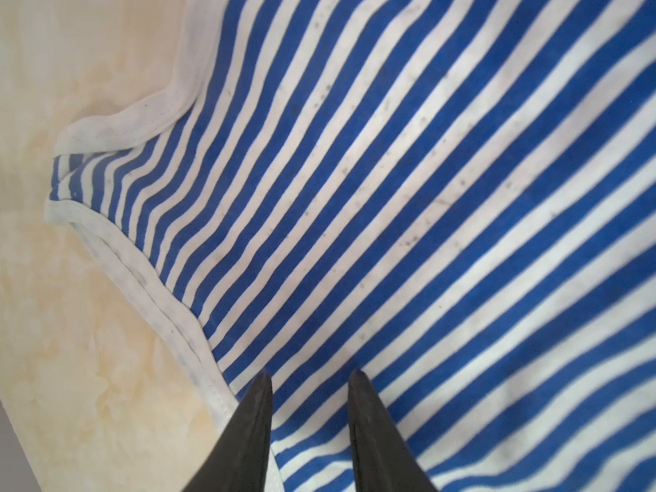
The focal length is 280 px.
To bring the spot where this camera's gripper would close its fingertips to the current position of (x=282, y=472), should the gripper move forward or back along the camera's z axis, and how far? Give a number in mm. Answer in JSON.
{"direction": "forward", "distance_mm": 24}

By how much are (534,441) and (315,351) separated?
67mm

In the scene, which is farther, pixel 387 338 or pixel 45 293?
pixel 45 293

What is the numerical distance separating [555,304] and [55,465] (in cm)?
30.8

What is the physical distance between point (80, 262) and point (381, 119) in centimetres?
16.6

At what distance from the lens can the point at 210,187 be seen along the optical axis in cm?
10.4

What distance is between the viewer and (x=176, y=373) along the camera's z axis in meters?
0.130

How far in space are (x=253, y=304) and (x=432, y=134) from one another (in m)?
0.083

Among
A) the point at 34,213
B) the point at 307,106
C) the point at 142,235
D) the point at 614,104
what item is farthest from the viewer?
the point at 34,213

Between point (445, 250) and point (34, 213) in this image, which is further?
point (34, 213)

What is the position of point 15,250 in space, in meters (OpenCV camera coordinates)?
(-0.195, 0.003, 0.156)

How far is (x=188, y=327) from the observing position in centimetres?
12.1

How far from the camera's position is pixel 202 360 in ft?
0.400

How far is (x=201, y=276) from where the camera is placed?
114 millimetres

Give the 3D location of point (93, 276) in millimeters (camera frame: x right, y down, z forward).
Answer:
(-125, 15, 137)

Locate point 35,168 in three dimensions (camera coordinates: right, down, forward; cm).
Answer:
(-16.0, -4.0, 13.6)

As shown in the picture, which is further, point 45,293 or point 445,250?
point 45,293

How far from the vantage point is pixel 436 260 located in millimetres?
84

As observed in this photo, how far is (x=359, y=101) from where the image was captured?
81 millimetres

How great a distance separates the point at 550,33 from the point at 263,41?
76 mm

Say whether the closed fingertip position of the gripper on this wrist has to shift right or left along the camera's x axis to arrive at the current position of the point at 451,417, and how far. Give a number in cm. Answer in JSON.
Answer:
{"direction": "right", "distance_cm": 4.7}

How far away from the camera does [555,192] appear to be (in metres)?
0.072

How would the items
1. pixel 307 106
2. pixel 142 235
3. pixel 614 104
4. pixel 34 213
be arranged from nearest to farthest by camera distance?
pixel 614 104
pixel 307 106
pixel 142 235
pixel 34 213

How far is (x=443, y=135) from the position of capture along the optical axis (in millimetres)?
77

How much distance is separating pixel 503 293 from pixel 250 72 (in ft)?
0.329

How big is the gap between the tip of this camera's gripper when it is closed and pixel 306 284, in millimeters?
35

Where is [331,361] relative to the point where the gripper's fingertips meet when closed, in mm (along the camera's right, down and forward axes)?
(9, -9, 6)
